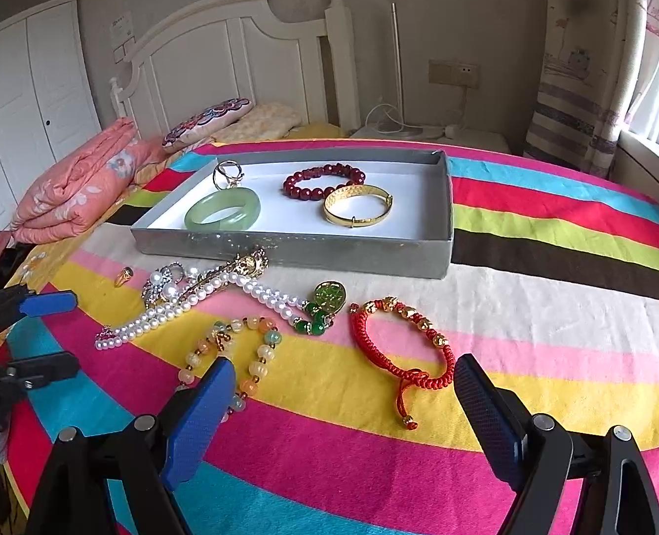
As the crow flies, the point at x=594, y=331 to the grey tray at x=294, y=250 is 21.6 centimetres.
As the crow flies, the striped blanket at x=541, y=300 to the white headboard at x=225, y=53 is 138.1 centimetres.
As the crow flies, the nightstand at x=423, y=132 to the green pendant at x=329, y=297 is 88.2 centimetres.
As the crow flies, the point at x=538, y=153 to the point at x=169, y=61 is 159.5 centimetres.
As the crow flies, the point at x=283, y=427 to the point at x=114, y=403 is 12.1 centimetres.
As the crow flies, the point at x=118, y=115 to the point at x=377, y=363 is 213.9 centimetres.
